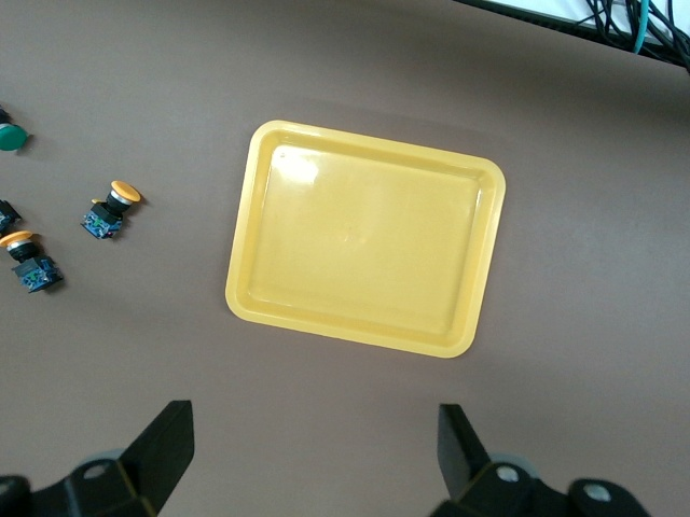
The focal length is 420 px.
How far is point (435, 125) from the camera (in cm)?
55.9
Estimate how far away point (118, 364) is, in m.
0.59
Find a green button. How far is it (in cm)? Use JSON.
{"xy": [13, 137], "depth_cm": 55.1}
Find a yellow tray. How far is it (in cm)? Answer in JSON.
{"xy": [364, 234], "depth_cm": 57.0}
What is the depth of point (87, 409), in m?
0.59
